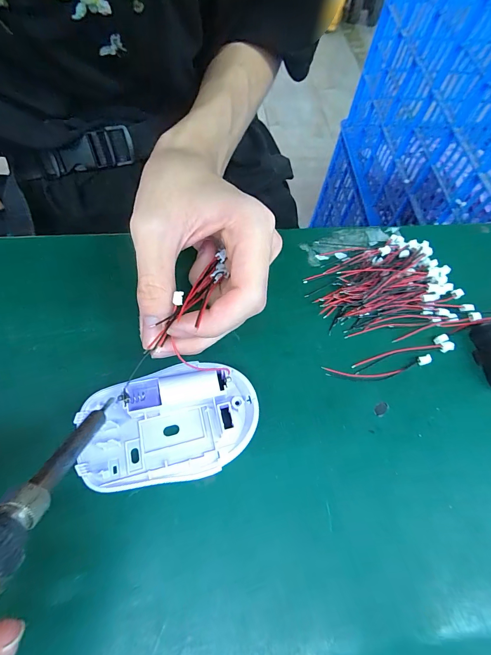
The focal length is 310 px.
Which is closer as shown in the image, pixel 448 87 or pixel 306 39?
pixel 306 39

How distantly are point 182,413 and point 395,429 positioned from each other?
12.5 cm

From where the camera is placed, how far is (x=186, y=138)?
200 mm

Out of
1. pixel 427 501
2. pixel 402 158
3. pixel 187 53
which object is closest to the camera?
pixel 427 501

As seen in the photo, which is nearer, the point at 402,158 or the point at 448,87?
the point at 448,87

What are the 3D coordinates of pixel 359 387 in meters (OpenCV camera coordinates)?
(0.071, 0.037, 0.196)

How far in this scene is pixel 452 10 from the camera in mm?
455

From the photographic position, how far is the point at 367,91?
2.322 ft

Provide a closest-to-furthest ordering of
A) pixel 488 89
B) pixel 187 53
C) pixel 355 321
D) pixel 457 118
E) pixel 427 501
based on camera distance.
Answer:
pixel 427 501
pixel 355 321
pixel 187 53
pixel 488 89
pixel 457 118

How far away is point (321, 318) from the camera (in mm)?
217

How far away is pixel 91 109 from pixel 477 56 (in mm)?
496

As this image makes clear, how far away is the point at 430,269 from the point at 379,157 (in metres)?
0.574

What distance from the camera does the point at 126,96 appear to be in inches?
10.40

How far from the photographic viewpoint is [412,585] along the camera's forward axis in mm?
153

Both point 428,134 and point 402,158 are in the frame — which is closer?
point 428,134

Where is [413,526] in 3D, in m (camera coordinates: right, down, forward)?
(0.088, 0.105, 0.166)

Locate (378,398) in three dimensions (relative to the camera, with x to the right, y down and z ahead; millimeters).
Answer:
(82, 43, 193)

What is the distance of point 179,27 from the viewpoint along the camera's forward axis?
0.221 metres

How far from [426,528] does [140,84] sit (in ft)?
1.193

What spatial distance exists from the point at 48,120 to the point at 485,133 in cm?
50.9

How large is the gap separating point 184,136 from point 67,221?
0.539 feet

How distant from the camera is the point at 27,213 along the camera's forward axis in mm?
291

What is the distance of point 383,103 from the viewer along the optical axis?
651mm
